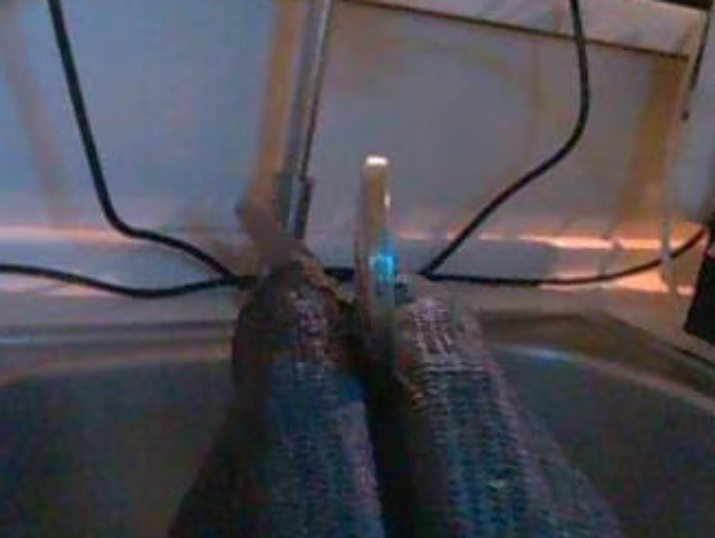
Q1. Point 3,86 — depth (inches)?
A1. Around 18.4 in.

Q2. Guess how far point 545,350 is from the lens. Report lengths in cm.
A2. Maybe 59.7 cm.

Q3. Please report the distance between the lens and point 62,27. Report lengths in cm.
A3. Its depth is about 39.8 cm.

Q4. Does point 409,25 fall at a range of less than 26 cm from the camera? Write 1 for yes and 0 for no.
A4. 0

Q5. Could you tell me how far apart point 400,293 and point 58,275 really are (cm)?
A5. Roughly 45.0 cm.

